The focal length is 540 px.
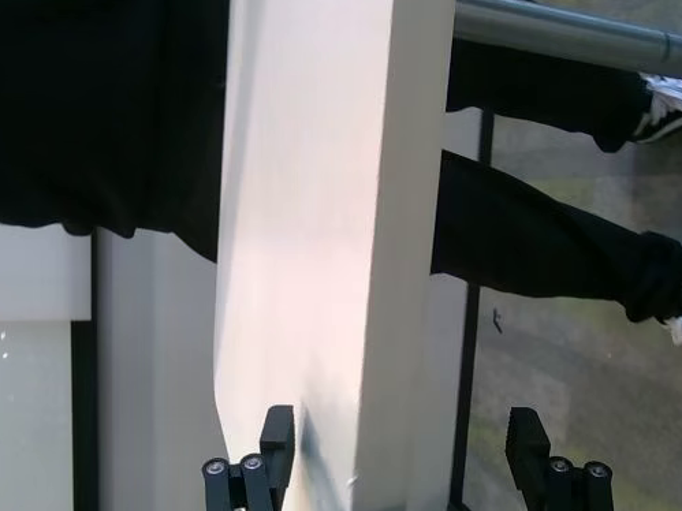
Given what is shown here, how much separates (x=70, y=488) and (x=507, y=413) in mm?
1091

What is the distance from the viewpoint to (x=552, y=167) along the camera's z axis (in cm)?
126.2

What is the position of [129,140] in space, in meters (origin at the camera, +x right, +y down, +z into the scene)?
(-0.204, -0.111, 0.533)

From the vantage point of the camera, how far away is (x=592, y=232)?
758 millimetres

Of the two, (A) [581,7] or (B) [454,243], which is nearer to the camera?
(B) [454,243]

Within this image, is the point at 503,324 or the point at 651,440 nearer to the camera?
the point at 651,440

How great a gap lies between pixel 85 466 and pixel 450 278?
3.440 feet

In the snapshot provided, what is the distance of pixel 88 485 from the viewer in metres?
1.25

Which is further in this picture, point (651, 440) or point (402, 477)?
point (651, 440)

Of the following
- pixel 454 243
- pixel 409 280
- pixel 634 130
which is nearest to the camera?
pixel 409 280

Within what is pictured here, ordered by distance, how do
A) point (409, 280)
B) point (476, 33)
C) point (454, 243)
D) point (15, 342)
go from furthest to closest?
1. point (15, 342)
2. point (454, 243)
3. point (476, 33)
4. point (409, 280)

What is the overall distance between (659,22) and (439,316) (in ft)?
2.89

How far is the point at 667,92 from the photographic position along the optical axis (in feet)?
2.77

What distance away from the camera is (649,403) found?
95.9 cm

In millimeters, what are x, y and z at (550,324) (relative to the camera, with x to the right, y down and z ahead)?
(499, 165, 1247)

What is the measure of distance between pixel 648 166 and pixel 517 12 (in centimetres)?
81.8

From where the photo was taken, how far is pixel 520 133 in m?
1.39

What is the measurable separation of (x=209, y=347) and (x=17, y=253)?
45.8 centimetres

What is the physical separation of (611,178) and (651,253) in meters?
0.33

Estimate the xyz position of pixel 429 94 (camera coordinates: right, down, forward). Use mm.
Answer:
(21, -38, 128)

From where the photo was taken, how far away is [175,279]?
1.28 meters

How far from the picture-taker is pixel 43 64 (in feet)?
1.60

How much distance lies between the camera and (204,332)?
1315 millimetres
